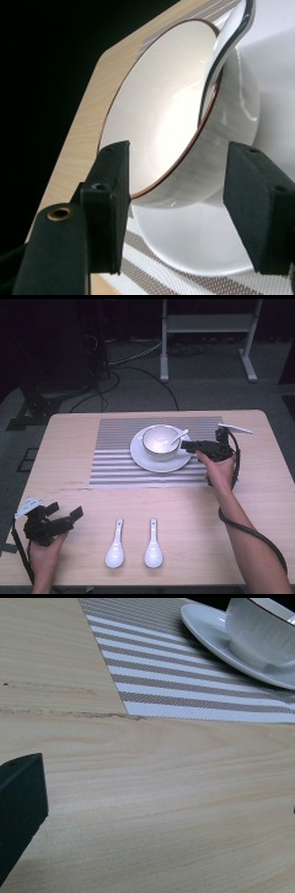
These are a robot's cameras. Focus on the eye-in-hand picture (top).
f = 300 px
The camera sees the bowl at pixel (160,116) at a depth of 22.2 centimeters.
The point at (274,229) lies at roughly 7.1 centimeters from the camera.
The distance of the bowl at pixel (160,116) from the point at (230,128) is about 9.2 centimeters.
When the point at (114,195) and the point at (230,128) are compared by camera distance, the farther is the point at (230,128).
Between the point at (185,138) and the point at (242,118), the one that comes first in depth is the point at (242,118).
